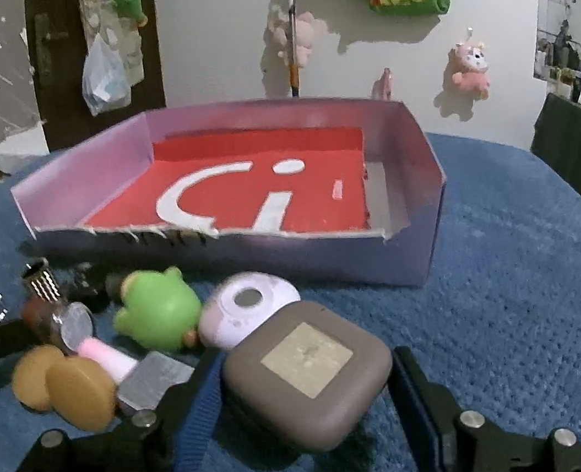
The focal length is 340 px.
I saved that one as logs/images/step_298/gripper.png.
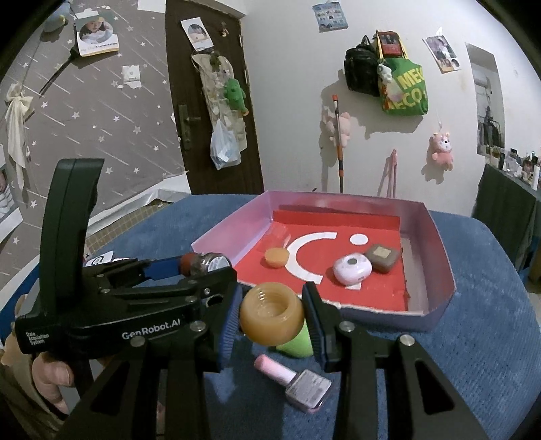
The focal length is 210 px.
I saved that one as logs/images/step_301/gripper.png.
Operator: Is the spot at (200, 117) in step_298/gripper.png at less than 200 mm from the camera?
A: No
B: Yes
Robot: A: No
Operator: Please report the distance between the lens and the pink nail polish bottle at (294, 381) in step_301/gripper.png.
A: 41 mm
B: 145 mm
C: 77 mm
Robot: B: 145 mm
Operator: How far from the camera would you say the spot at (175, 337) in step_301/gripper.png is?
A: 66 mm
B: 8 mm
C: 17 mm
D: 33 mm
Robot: A: 66 mm
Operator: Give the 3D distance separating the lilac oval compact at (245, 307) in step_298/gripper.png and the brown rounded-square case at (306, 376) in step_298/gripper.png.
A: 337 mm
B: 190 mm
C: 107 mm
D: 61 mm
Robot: D: 61 mm
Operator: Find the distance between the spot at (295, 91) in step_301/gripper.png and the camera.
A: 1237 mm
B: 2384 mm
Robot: A: 1237 mm
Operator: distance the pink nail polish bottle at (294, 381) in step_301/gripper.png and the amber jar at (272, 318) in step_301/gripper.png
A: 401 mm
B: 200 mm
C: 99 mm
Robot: C: 99 mm
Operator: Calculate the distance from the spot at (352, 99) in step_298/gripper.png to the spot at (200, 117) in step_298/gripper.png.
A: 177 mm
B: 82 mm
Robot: A: 177 mm
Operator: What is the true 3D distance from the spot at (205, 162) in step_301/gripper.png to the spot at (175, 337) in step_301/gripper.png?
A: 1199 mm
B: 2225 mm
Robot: A: 1199 mm
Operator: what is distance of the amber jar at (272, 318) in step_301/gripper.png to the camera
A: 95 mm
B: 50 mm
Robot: A: 95 mm
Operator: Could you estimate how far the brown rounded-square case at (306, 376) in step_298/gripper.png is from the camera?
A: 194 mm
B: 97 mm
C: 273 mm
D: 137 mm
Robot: B: 97 mm
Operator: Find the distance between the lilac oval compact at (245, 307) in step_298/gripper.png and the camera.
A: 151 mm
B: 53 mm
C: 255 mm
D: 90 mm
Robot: A: 151 mm
